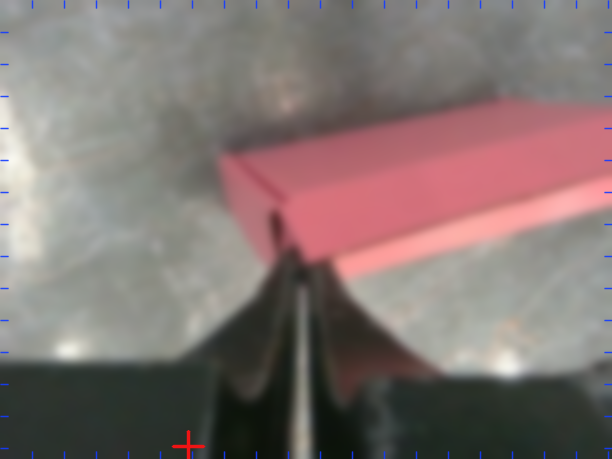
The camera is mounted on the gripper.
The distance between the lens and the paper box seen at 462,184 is one hundred fifty-one millimetres.
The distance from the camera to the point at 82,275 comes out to two hundred seventeen millimetres.
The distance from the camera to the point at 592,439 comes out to thirty-two millimetres.
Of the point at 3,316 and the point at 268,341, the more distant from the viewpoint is the point at 3,316.
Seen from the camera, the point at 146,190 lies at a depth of two hundred fifteen millimetres.
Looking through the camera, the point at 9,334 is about two hundred fifteen millimetres away.
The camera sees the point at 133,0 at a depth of one hundred ninety-seven millimetres.
